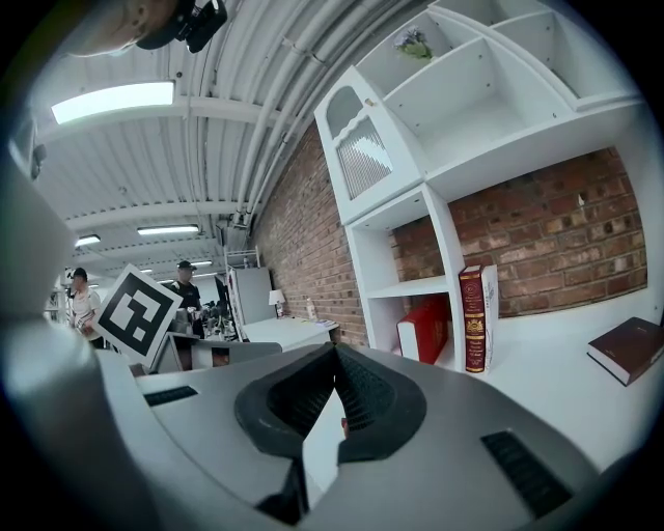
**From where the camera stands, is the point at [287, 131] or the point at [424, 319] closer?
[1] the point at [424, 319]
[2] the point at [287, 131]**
1

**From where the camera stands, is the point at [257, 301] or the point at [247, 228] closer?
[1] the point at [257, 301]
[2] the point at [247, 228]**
1

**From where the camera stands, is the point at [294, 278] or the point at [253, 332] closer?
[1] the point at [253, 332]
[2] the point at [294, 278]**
1

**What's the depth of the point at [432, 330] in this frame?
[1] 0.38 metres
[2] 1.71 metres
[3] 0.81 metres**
1

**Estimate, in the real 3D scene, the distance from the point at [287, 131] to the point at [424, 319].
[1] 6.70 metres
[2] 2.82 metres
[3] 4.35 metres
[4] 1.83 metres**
4

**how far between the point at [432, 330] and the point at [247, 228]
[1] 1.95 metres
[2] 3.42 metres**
2

